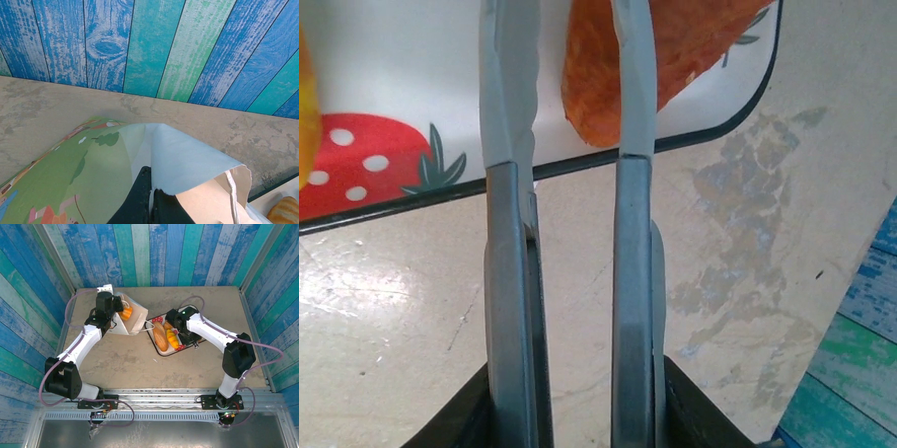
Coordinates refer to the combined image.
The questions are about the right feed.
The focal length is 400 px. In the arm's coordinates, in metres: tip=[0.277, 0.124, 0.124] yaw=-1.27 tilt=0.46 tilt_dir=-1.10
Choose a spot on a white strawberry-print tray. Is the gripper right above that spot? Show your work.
White strawberry-print tray: pixel (400, 61)
Spot straight below the gripper: (578, 376)
Gap right in the image ≈ -0.021 m
Gap up in the image ≈ 0.073 m
Image right, in the arm's axes = (cos(yaw), sin(yaw)) = (cos(-1.27), sin(-1.27)) = (0.296, -0.955)
Image up, in the arm's axes = (-sin(yaw), cos(yaw)) = (0.955, 0.296)
Move = gap right × image right + gap up × image up = -0.021 × (0.296, -0.955) + 0.073 × (0.955, 0.296) = (0.063, 0.042) m
Target = tip + move = (0.277, 0.124) + (0.063, 0.042) = (0.340, 0.166) m
Distance to move = √(0.063² + 0.042²) = 0.076 m
Lined up (within 0.02 m)? 0.076 ≥ 0.02, so no
